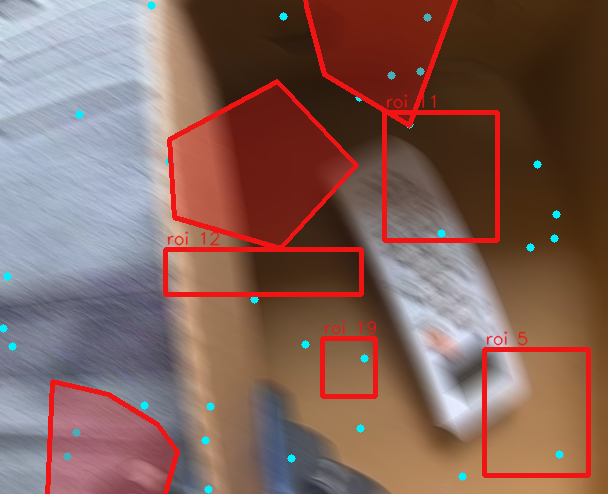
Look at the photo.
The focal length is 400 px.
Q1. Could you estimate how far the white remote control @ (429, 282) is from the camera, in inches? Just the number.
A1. 7

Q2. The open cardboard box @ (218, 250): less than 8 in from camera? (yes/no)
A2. yes

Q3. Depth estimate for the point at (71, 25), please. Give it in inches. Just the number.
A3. 8

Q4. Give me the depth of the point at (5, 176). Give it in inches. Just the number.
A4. 7

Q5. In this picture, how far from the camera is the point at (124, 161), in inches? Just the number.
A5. 8

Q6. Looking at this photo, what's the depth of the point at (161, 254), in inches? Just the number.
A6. 7

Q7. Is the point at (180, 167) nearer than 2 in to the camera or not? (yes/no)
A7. no

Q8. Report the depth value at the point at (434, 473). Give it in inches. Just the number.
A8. 7

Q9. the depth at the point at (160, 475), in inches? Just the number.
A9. 3

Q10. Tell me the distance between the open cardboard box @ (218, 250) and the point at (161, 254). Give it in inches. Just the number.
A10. 4

